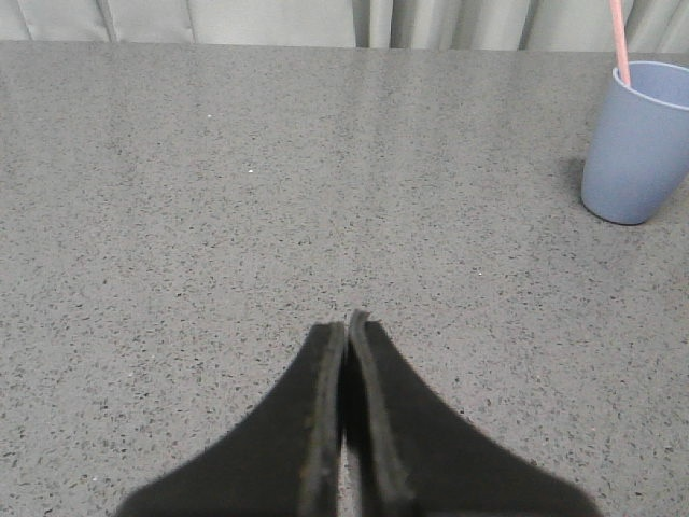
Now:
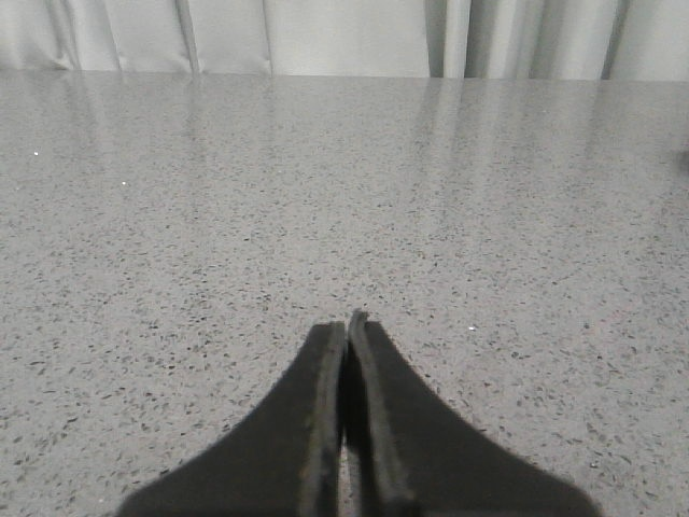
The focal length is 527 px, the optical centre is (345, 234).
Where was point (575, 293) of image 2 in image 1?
[453, 342]
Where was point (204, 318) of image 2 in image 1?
[147, 391]
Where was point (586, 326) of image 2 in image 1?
[456, 379]
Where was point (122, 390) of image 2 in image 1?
[85, 474]
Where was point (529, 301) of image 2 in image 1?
[416, 353]
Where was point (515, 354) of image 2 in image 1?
hidden
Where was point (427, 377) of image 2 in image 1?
hidden
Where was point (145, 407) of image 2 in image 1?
[107, 491]
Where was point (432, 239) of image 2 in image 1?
[344, 284]
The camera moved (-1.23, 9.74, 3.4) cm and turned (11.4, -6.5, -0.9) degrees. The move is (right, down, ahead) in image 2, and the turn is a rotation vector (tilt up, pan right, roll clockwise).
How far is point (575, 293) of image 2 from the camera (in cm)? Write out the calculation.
Match in image 1: (453, 342)
Lens distortion: small
Without the rotation = (453, 342) rotated by (-11.4, 6.5, 0.9) degrees = (524, 466)
Shift in y = 466 - 293 = 173 px
Pixels from centre = 466 - 234 = 232 px
Depth = (focal length * move down - pixels from centre * move ahead) / shift = (527 * 9.74 - 232 * 3.4) / 173 = (5132.98 - 788.8) / 173 = 4344.18 / 173 = 25.1 cm
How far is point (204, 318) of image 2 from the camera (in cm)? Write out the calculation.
Match in image 1: (147, 391)
Lens distortion: small
Without the rotation = (147, 391) rotated by (-11.4, 6.5, 0.9) degrees = (196, 503)
Shift in y = 503 - 318 = 185 px
Pixels from centre = 503 - 234 = 269 px
Depth = (focal length * move down - pixels from centre * move ahead) / shift = (527 * 9.74 - 269 * 3.4) / 185 = (5132.98 - 914.6) / 185 = 4218.38 / 185 = 22.8 cm
